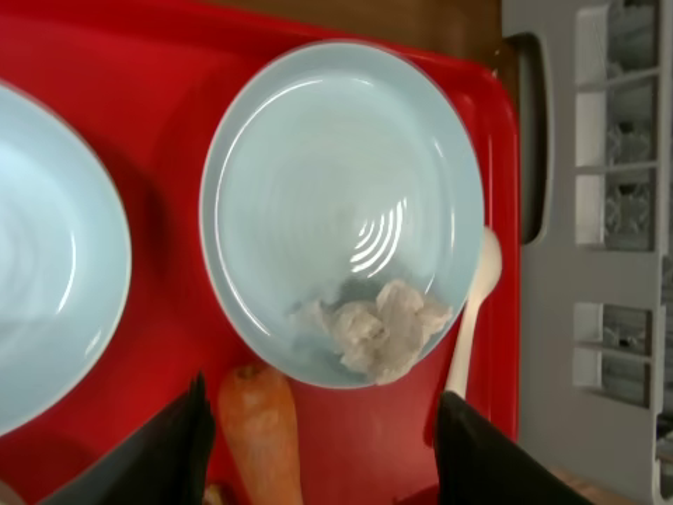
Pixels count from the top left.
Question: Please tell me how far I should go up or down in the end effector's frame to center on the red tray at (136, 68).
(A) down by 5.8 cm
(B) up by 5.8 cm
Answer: B

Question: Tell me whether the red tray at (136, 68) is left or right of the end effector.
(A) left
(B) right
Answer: A

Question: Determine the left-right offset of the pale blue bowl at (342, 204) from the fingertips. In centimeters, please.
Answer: right by 1.1 cm

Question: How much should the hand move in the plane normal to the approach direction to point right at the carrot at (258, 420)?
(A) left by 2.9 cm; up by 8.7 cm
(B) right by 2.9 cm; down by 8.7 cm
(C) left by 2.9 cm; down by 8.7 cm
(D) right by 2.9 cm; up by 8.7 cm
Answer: C

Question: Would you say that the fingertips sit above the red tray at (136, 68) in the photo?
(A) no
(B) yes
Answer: A

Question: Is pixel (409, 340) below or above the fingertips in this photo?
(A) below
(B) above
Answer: B

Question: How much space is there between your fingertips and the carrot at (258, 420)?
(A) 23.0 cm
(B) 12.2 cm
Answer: B

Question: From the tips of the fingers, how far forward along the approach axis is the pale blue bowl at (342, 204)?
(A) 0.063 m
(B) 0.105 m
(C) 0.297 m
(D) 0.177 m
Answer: D

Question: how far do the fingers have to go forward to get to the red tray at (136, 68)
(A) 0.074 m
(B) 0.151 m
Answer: B

